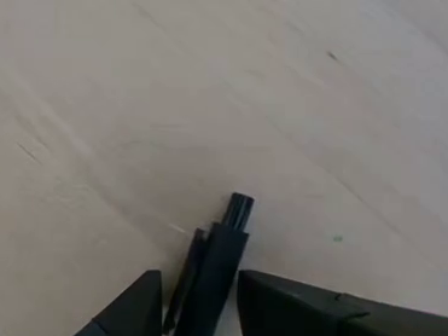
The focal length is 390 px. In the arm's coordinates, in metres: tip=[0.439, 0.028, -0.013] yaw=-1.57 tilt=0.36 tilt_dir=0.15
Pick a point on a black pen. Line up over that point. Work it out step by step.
Black pen: pixel (208, 268)
Where the gripper would land: (204, 284)
Gap right in the picture ≈ 0.000 m
Gap up in the picture ≈ 0.005 m
Picture right, in the arm's axes = (cos(yaw), sin(yaw)) = (cos(-1.57), sin(-1.57)) = (0.001, -1.000)
Picture up, in the arm's axes = (-sin(yaw), cos(yaw)) = (1.000, 0.001)
Move = gap right × picture right + gap up × picture up = 0.000 × (0.001, -1.000) + 0.005 × (1.000, 0.001) = (0.005, 0.000) m
Target = tip + move = (0.439, 0.028) + (0.005, 0.000) = (0.444, 0.028) m
Length of the move = √(0.005² + 0.000²) = 0.005 m
Lined up to begin with (within 0.02 m)? 0.005 < 0.02, so yes
